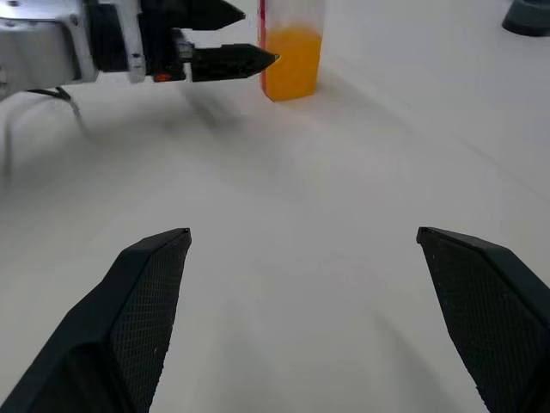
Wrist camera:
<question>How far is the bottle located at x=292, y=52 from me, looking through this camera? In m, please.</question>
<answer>0.309</answer>
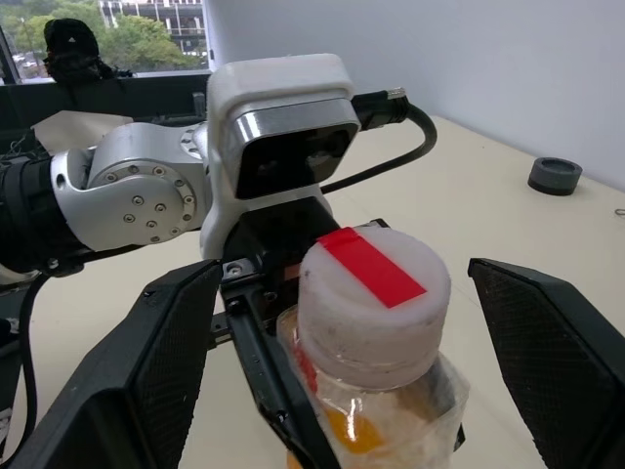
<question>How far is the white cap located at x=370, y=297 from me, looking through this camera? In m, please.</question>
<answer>0.089</answer>
